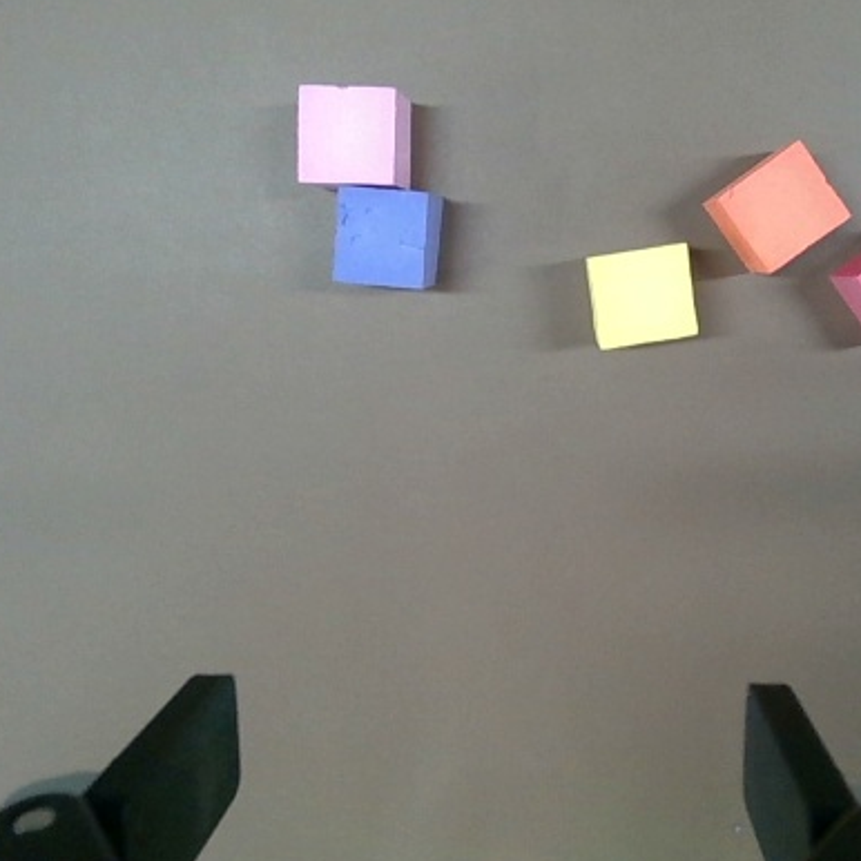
Since the pink block at (353, 130) won't move, the pale yellow block at (641, 291) must go to the left in the image to meet it.
The pink block at (353, 130), as compared with the orange block at (779, 208), is found further to the left in the image.
The pale yellow block at (641, 291) is the target; the vertical direction the pink block at (353, 130) needs to travel in the image is down.
